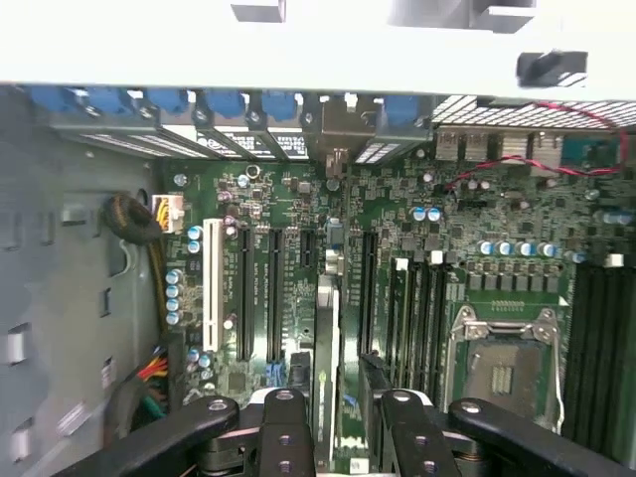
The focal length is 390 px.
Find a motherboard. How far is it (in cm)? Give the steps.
Position in the image: (447, 273)
Endpoints: (170, 325), (573, 285)
Apparent size = √((573 − 170)² + (325 − 285)²) = 405 px
True size ≈ 27.5 cm
Depth = focal length × true size / apparent size = 390 × 27.5 / 405 = 26.5 cm
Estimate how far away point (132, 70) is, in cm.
10.4
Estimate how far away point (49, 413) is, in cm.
16.4
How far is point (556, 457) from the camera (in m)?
0.081
